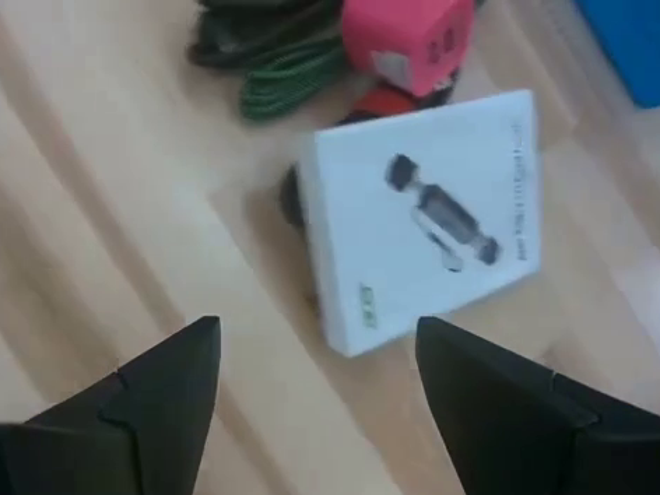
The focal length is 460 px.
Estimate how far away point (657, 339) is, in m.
0.257
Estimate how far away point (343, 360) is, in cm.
19.0
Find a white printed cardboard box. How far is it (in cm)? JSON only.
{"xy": [420, 181], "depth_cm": 17.5}
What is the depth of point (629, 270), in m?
0.260
